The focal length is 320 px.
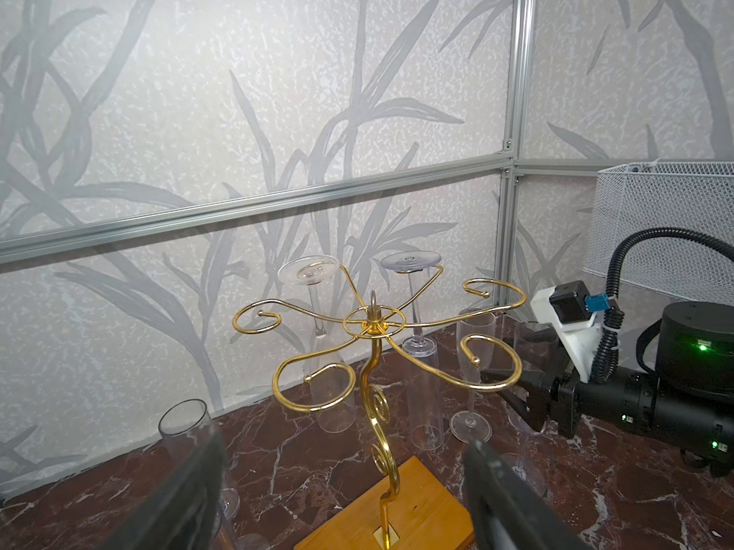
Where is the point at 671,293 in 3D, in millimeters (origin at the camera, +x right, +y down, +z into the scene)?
(480, 28, 542)

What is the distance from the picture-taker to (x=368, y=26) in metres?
0.60

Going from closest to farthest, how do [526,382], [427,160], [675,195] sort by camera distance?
[526,382] < [675,195] < [427,160]

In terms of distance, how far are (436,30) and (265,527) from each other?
2.936 feet

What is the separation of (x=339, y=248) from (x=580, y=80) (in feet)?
1.95

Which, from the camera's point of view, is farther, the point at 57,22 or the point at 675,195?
the point at 675,195

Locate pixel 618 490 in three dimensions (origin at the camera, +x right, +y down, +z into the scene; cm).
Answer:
(34.9, 28.3, 47.1)

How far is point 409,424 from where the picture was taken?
590 millimetres

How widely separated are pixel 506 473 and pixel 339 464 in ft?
1.70

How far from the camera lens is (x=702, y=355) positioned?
274 mm

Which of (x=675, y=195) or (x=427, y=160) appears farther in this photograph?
(x=427, y=160)

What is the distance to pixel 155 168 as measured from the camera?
0.50 metres

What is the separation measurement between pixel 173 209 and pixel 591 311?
61.5 cm

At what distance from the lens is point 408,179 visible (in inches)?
27.83

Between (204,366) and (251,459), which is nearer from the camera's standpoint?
(251,459)

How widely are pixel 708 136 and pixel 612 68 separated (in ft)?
0.65

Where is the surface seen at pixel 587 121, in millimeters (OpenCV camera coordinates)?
(452, -297, 694)

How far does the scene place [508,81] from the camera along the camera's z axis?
792 millimetres

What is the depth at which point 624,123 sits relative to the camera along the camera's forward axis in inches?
25.26

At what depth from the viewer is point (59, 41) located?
1.341 feet

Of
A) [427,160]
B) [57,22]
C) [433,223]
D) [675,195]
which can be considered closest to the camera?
[57,22]

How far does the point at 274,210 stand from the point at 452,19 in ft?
1.74

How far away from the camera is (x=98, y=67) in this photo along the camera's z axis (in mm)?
436
